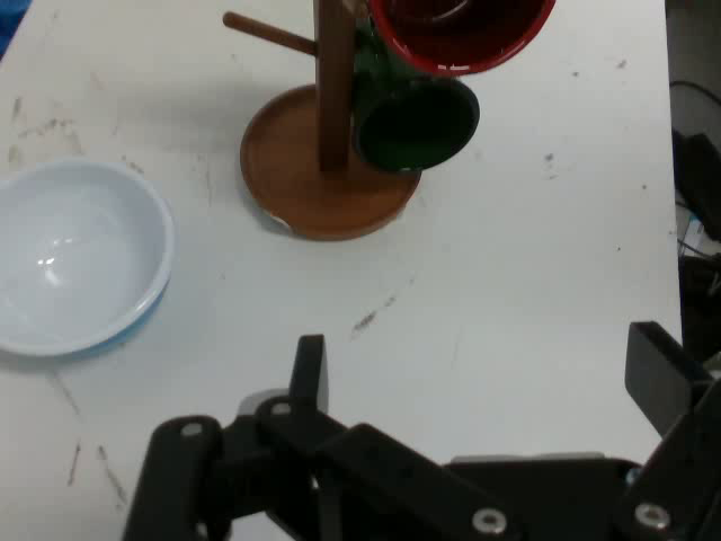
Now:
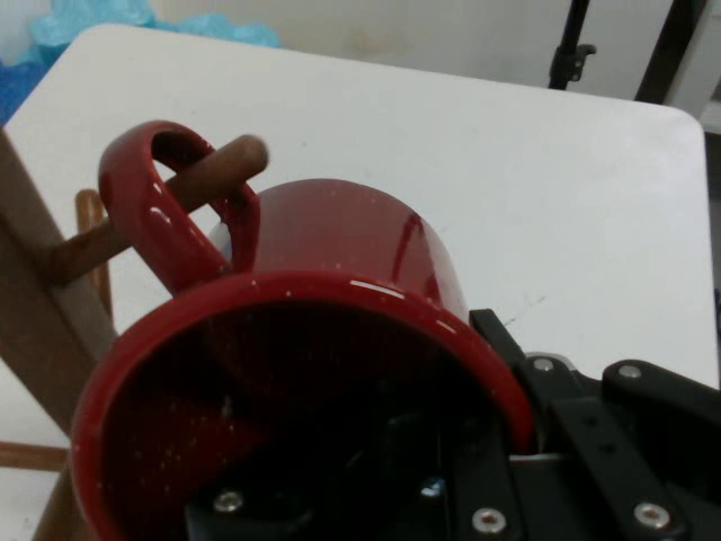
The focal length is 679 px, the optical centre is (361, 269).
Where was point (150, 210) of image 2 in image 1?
out of view
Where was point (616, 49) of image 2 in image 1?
out of view
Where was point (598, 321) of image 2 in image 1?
[582, 27]
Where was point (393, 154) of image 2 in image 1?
out of view
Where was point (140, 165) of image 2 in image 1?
out of view
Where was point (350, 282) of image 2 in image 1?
out of view
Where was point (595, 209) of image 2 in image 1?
out of view
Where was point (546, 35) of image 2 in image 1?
out of view
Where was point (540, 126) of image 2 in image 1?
out of view
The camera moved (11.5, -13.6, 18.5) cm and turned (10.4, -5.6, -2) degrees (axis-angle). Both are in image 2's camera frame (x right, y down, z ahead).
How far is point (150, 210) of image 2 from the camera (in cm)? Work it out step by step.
Same point in image 1: out of view, so can't triangulate
Depth ~ 13.5 cm
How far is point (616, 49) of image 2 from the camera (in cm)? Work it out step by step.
Same point in image 1: out of view, so can't triangulate
Depth ~ 99.7 cm
